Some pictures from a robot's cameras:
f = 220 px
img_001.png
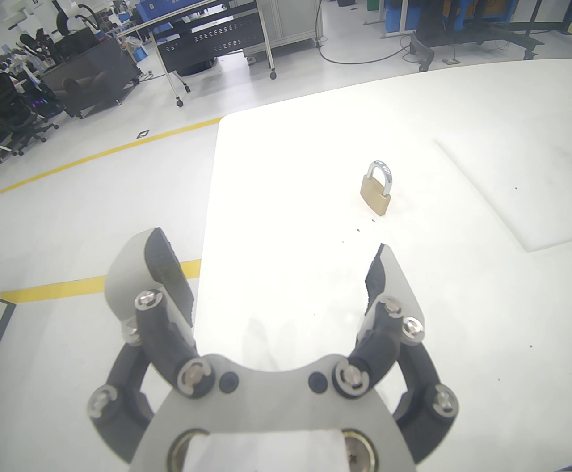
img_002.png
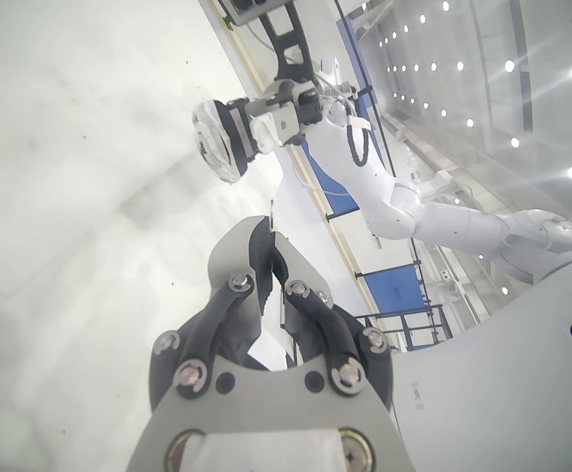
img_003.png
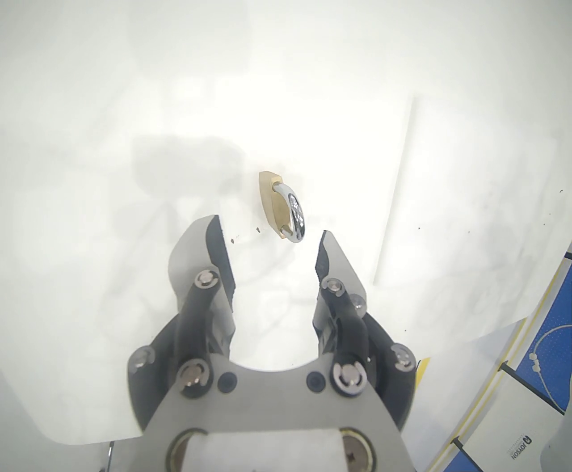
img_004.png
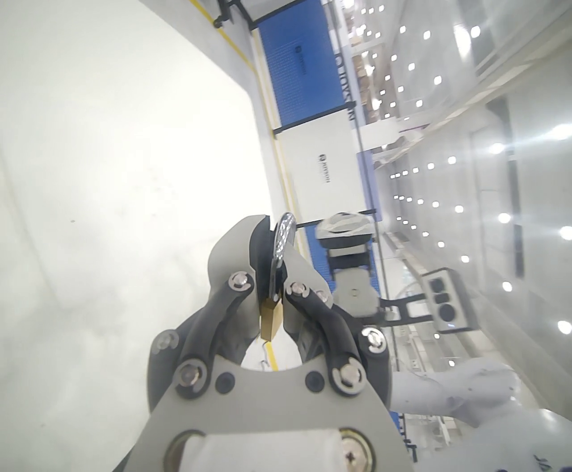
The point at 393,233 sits 735 centimeters from the camera.
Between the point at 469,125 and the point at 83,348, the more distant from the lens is the point at 469,125.
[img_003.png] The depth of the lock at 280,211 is 16 centimeters.
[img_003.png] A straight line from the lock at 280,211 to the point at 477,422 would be 446 centimeters long.
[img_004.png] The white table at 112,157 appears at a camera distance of 25 centimeters.
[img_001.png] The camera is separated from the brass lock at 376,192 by 25 centimeters.
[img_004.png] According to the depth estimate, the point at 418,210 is 653 centimeters from the camera.
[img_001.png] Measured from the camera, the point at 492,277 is 20 centimeters away.
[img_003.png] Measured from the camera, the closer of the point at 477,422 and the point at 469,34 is the point at 469,34.
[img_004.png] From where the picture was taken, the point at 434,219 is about 590 centimeters away.
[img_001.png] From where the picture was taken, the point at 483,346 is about 18 centimeters away.
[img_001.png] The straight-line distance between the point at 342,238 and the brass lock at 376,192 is 7 centimeters.
